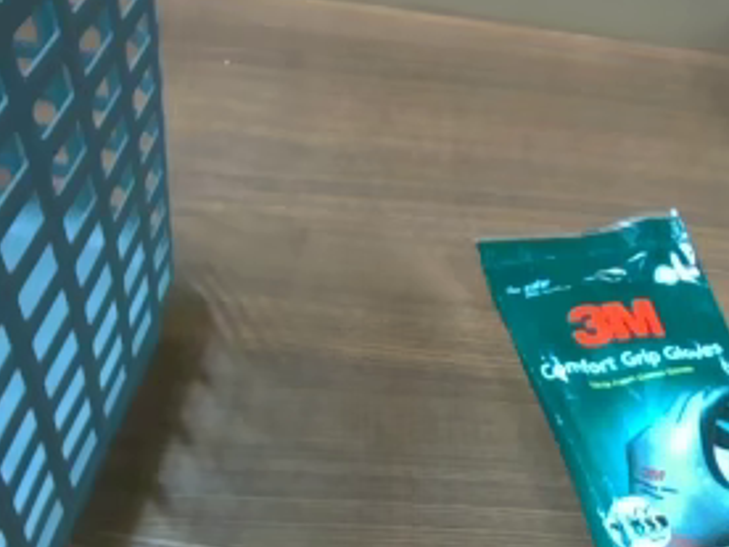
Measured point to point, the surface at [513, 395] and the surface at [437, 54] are 328 mm apart.
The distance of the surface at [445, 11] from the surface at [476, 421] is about 408 mm.
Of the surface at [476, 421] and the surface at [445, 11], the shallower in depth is the surface at [476, 421].
